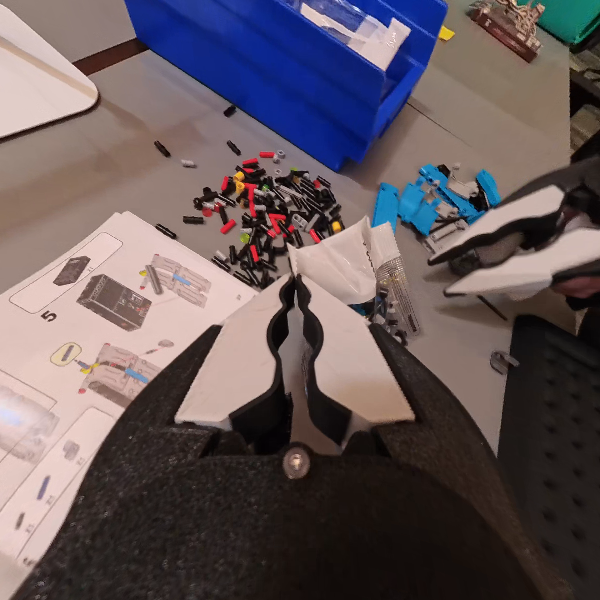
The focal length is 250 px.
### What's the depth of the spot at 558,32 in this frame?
74.0 centimeters

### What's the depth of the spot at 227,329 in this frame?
9.2 centimeters

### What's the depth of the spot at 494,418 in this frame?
22.2 centimeters

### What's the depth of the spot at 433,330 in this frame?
24.0 centimeters

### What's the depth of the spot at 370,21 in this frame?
30.3 centimeters

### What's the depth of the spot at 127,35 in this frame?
27.7 centimeters

